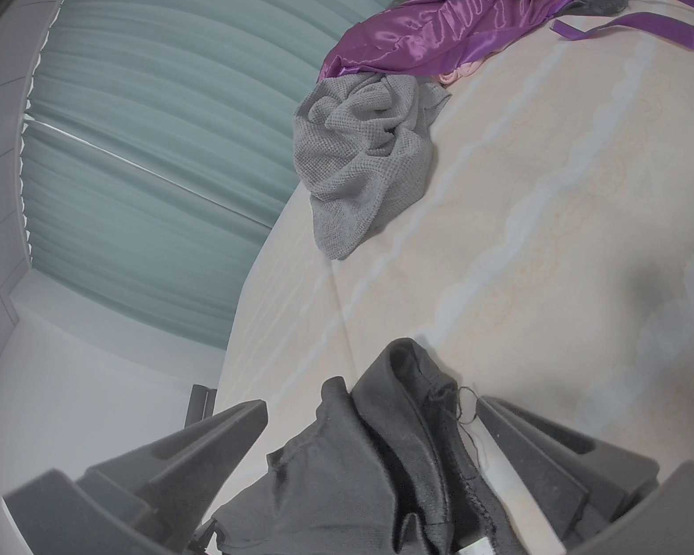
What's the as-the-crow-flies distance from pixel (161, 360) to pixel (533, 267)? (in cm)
About 272 centimeters.

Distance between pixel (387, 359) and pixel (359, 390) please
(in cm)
Approximately 3 centimeters.

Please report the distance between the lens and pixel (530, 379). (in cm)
7 centimeters from the camera.

